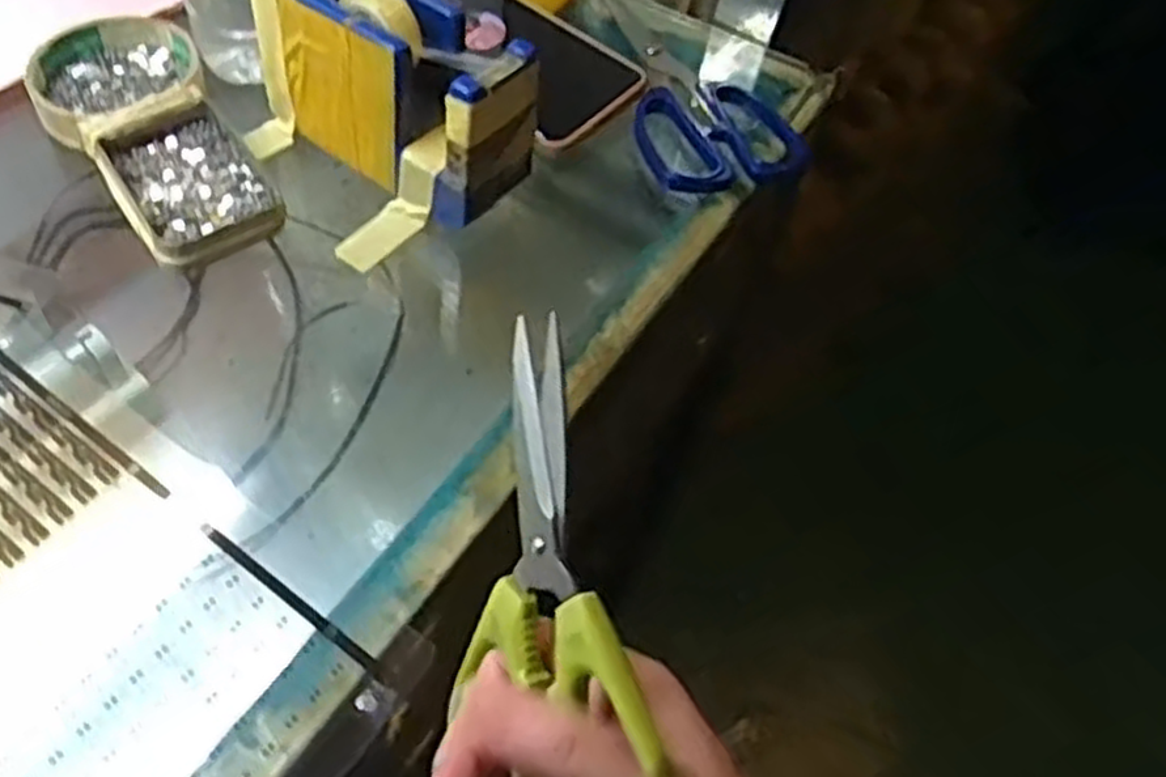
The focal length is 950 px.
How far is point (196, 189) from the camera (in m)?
0.43
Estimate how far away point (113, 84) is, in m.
0.47
